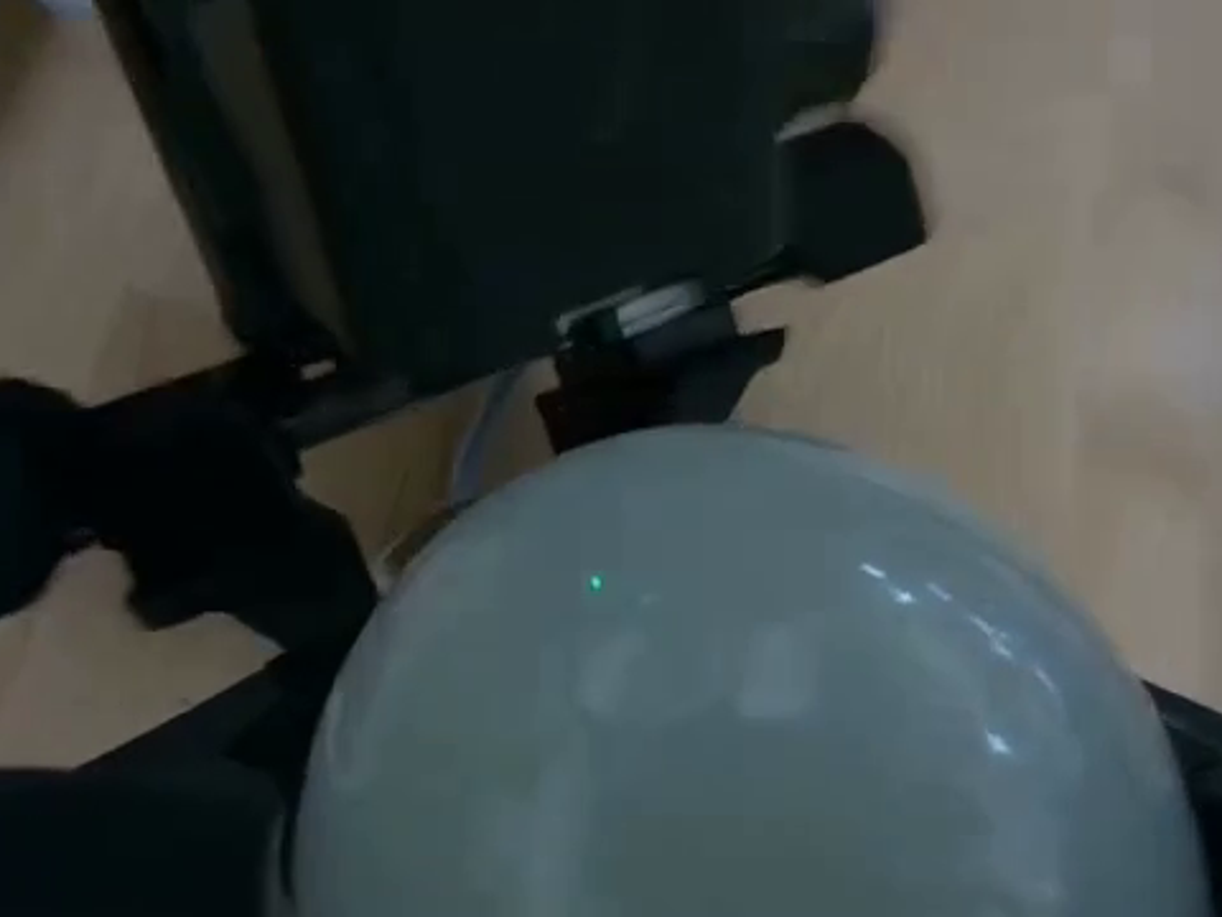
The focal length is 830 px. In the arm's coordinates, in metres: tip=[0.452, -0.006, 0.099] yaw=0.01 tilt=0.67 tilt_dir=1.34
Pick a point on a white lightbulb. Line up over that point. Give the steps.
White lightbulb: pixel (734, 689)
Spot straight below the gripper: (665, 604)
Error right in the picture: about -0.009 m (measured parallel to the ground, though from here the point appears right of the landing spot)
Error up in the picture: about -0.012 m
Picture right, in the arm's axes = (cos(yaw), sin(yaw)) = (cos(0.01), sin(0.01)) = (1.000, 0.010)
Picture up, in the arm's axes = (-sin(yaw), cos(yaw)) = (-0.010, 1.000)
Move = error right * picture right + error up * picture up = -0.009 * (1.000, 0.010) + (-0.012) * (-0.010, 1.000) = (-0.009, -0.012) m
Target = tip + move = (0.452, -0.006) + (-0.009, -0.012) = (0.443, -0.018) m
Distance to move = sqrt((-0.009)^2 + (-0.012)^2) = 0.015 m
Lined up before the move (within 0.02 m)? 0.015 < 0.02, so yes
